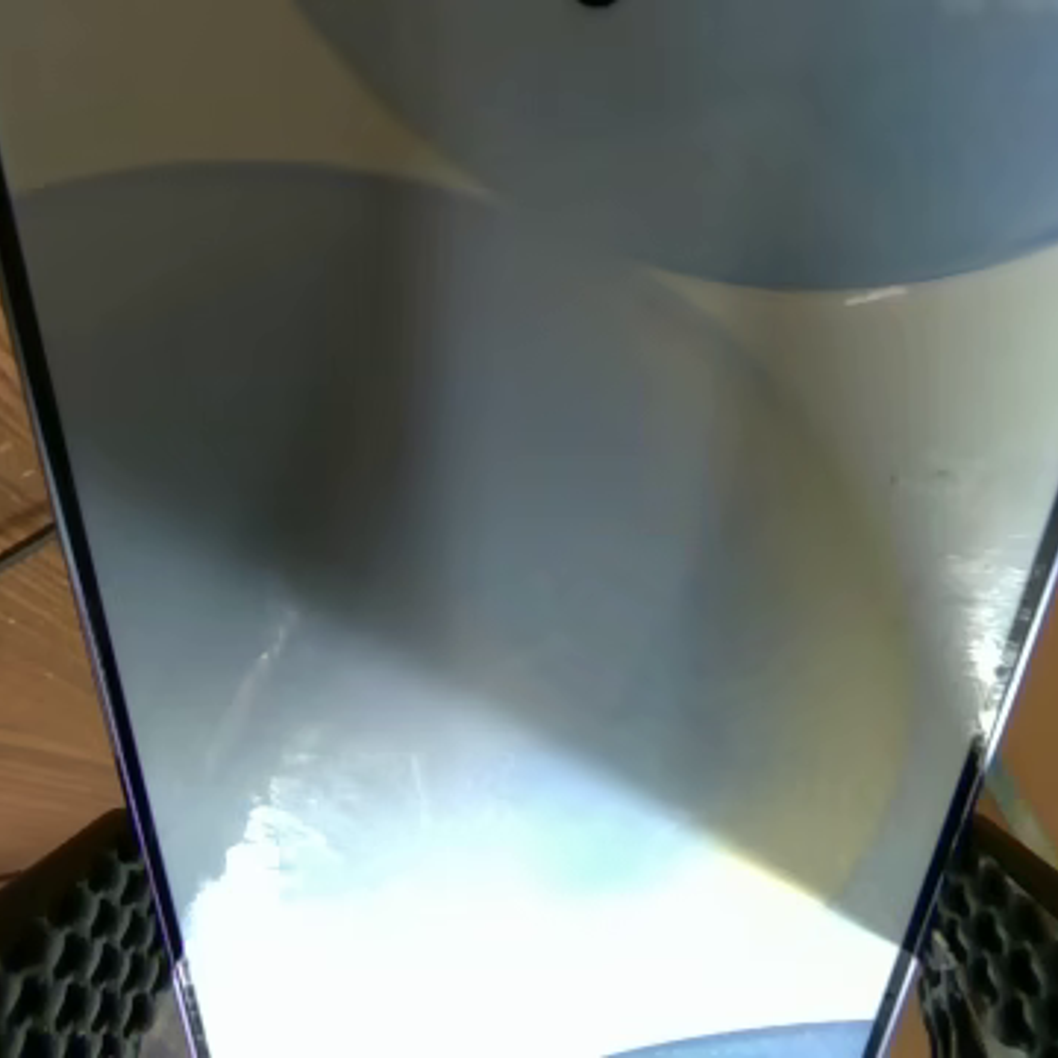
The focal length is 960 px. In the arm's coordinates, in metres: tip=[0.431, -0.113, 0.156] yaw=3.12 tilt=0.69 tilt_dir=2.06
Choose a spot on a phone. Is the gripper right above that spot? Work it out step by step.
Phone: at (577, 318)
Where the gripper would land: (507, 868)
Error right in the image: about 0.013 m
Error up in the image: about 0.052 m
Image right, in the arm's axes = (cos(yaw), sin(yaw)) = (cos(3.12), sin(3.12)) = (-1.000, 0.022)
Image up, in the arm's axes = (-sin(yaw), cos(yaw)) = (-0.022, -1.000)
Move = error right * image right + error up * image up = 0.013 * (-1.000, 0.022) + 0.052 * (-0.022, -1.000) = (-0.014, -0.052) m
New position = tip + move = (0.431, -0.113) + (-0.014, -0.052) = (0.417, -0.165) m
Length of the move = sqrt((-0.014)^2 + (-0.052)^2) = 0.054 m
Lined up (within 0.02 m)? 0.054 >= 0.02, so no
